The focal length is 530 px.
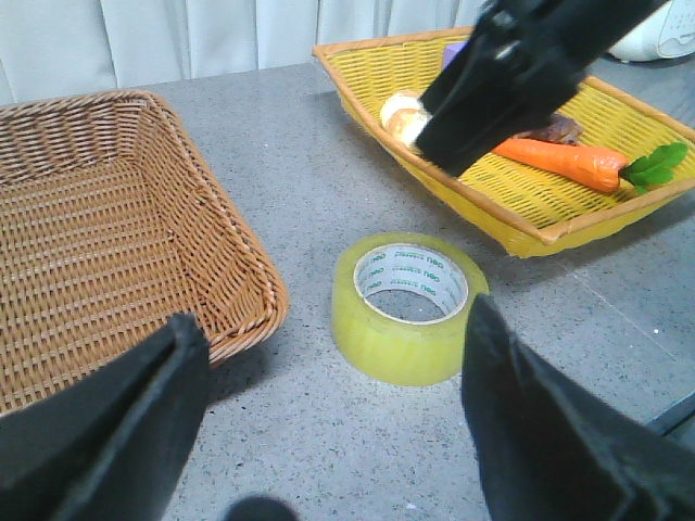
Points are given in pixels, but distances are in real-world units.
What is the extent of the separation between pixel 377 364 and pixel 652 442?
297 millimetres

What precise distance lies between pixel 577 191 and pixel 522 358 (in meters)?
0.510

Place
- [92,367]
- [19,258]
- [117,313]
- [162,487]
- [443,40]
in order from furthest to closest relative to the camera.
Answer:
1. [443,40]
2. [19,258]
3. [117,313]
4. [92,367]
5. [162,487]

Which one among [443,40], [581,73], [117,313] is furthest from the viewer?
[443,40]

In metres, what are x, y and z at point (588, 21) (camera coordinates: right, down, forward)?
(0.111, -0.100, 0.250)

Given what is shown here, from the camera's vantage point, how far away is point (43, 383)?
0.332 metres

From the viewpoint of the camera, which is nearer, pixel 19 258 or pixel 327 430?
pixel 327 430

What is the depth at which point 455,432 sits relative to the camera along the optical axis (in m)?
0.344

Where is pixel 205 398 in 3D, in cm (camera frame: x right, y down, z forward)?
(-2.8, 3.2, 10.5)

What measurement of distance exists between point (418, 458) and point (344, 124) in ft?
1.396

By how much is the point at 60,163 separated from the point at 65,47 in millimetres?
187

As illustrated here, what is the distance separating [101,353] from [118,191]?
186 mm

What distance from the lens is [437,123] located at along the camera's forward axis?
29.2 centimetres

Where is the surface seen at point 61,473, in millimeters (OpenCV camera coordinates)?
(-34, 28, 64)

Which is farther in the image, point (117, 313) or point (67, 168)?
point (67, 168)

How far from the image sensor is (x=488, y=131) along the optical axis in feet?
0.919

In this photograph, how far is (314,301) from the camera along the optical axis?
1.388 ft

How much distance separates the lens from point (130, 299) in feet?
1.285

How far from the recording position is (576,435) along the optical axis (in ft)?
0.239

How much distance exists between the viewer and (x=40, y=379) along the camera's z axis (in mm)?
334

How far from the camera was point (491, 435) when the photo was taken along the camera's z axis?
96 mm

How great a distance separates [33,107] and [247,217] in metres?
0.214

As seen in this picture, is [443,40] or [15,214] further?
[443,40]
